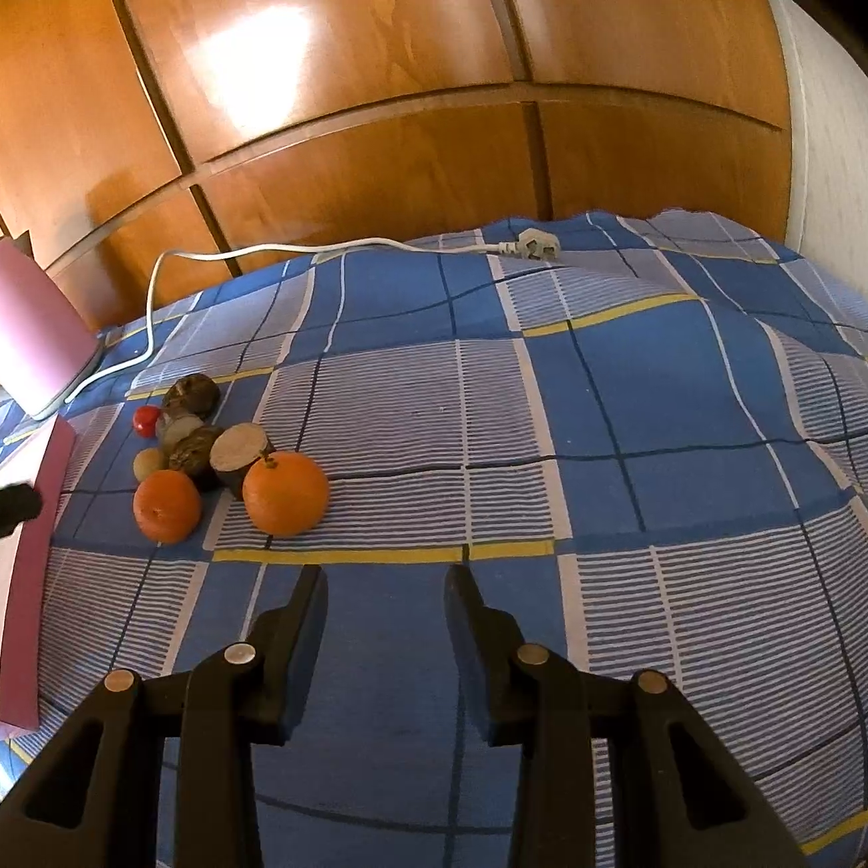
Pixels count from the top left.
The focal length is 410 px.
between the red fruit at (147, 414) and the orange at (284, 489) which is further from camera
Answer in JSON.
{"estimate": "red fruit"}

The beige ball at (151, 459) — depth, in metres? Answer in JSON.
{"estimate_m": 0.230}

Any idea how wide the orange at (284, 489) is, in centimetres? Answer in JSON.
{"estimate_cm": 4.0}

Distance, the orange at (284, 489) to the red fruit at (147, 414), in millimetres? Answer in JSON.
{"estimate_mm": 173}

